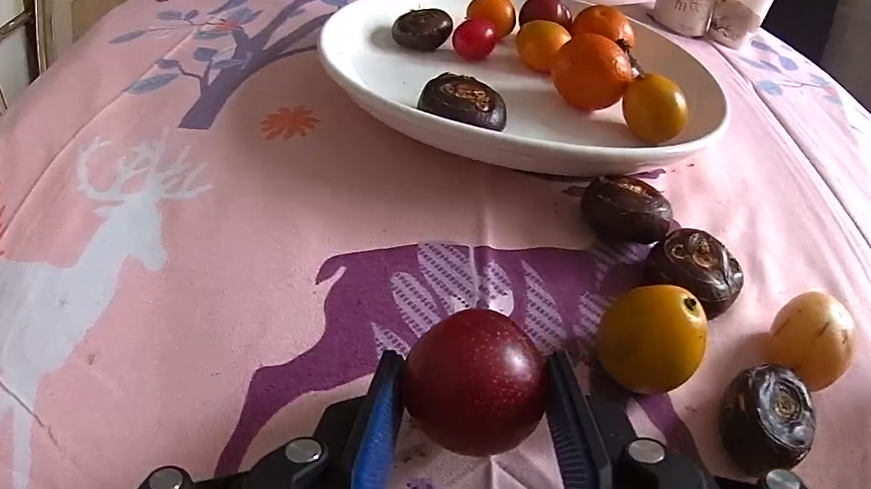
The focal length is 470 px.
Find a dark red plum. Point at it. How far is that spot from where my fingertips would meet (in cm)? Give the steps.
Where the fingertips would meet: at (471, 370), depth ≈ 13.1 cm
Dark red plum: at (476, 392), depth ≈ 10.1 cm
Ahead = object depth - fingertip depth = 10.1 - 13.1 = -3.0 cm
Right of the fingertips ≈ 0.1 cm
Down from the fingertips ≈ -0.3 cm
Distance = √(ahead² + right² + down²) = √((-3.0)² + 0.1² + (-0.3)²) = 3.0 cm
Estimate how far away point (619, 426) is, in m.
0.087
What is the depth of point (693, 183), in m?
0.238
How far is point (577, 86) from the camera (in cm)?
23.9
